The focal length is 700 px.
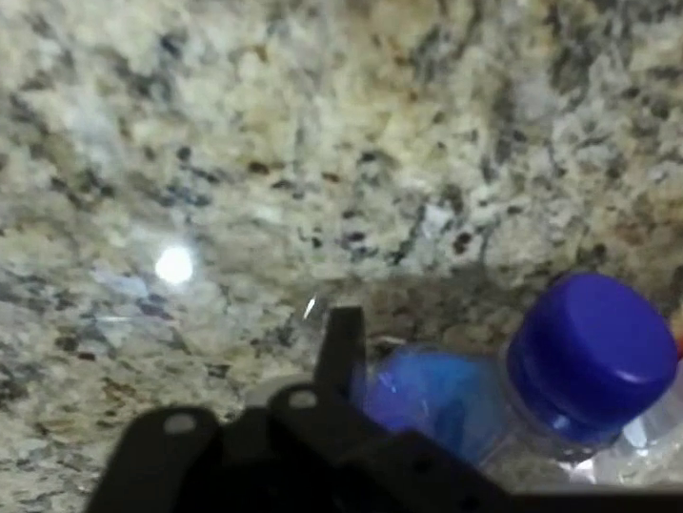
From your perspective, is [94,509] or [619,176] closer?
[94,509]

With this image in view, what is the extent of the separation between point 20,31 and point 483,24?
0.254ft

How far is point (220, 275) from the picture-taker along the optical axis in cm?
16.8

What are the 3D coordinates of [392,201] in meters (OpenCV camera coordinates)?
(0.011, -0.012, 0.151)

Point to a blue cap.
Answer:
[594,354]

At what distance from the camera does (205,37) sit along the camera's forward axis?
0.12m

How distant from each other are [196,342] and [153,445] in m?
0.08

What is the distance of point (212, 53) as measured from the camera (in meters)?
0.12

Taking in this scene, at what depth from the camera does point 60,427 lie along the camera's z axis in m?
0.22

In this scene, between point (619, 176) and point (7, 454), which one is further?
point (7, 454)

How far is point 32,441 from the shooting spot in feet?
0.73

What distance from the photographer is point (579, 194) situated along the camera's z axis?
15.0 centimetres

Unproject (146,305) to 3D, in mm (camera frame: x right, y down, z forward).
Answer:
(-47, 12, 176)

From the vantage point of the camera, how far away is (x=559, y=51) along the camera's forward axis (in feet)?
0.41

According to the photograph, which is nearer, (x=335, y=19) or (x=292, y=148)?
(x=335, y=19)

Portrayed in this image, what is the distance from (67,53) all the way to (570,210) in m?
0.10

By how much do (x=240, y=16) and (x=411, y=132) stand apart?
0.126ft

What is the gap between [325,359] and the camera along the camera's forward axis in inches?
5.17
